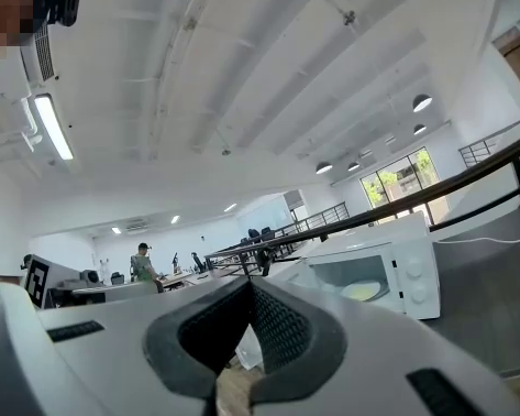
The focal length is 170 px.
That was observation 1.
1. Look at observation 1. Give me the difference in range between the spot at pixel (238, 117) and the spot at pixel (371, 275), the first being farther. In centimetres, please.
304
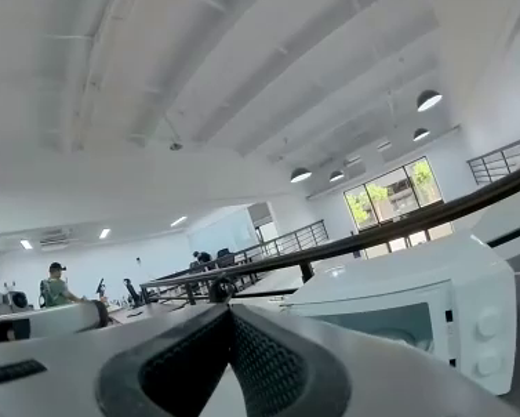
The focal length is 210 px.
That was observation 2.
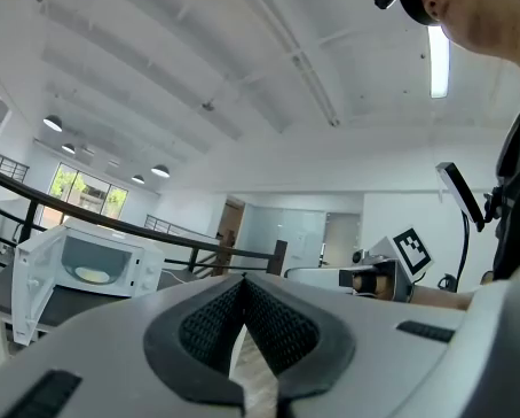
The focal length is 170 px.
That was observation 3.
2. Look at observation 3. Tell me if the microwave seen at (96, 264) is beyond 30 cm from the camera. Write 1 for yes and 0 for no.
1
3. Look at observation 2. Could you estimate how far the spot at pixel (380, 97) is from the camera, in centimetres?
482
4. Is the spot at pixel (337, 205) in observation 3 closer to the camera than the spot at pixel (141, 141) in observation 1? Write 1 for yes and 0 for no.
0
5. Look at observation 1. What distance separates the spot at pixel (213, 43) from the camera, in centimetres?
173
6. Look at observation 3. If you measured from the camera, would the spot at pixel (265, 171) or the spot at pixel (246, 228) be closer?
spot at pixel (265, 171)
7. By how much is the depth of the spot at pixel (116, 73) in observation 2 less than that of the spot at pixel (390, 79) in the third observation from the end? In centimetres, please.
101
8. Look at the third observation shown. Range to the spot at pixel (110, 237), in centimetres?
59
